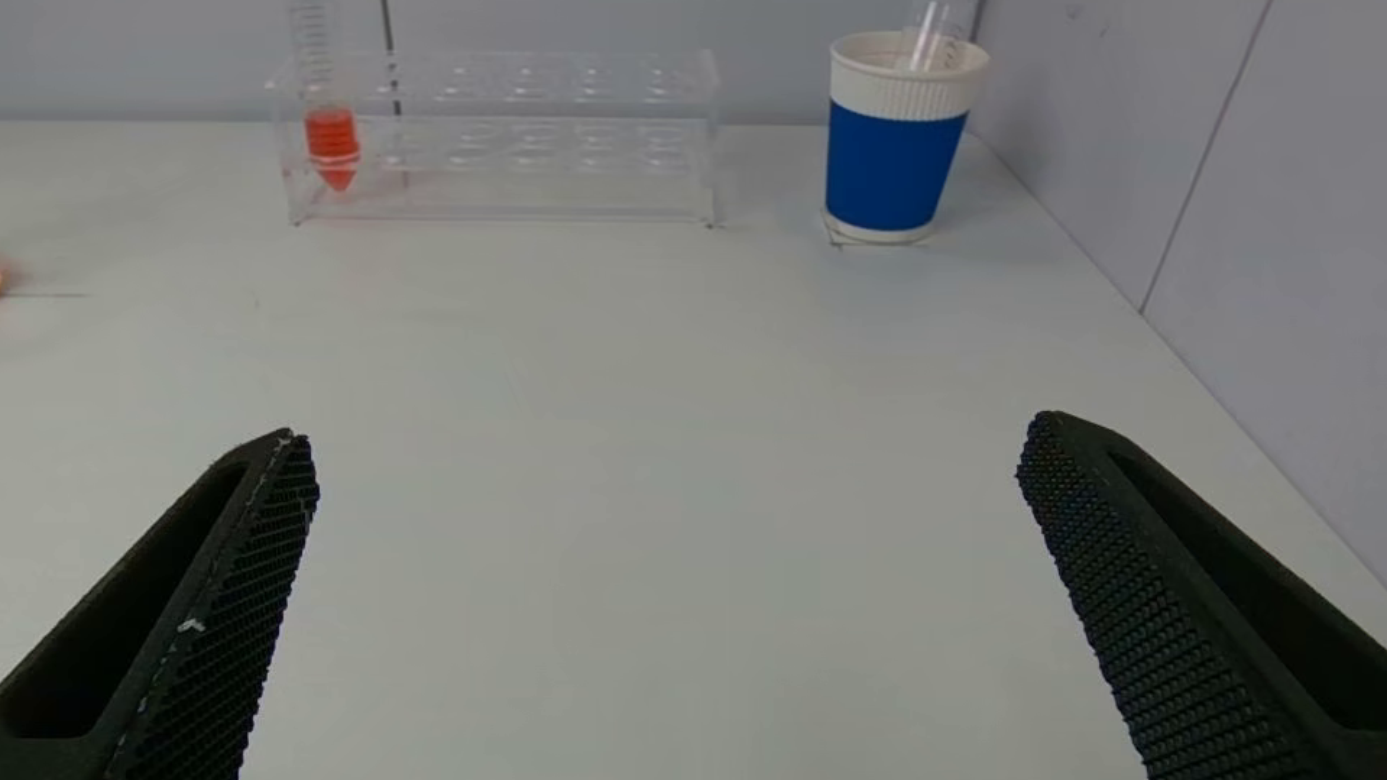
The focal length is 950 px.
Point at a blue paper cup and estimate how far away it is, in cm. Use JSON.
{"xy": [900, 110], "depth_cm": 45.2}
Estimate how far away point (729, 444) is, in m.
0.365
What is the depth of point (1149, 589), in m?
0.095
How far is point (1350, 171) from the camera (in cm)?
32.4
